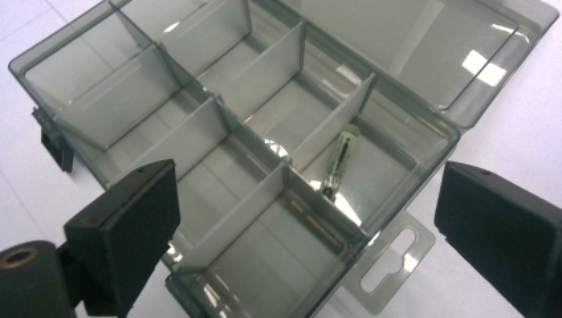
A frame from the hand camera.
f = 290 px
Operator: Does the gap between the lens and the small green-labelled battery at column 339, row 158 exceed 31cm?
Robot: No.
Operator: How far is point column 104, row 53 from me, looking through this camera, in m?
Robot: About 0.205m.
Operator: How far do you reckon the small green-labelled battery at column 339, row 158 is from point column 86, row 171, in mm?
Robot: About 153mm.
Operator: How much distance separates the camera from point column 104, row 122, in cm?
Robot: About 16.2cm.
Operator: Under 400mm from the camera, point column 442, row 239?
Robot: Yes.
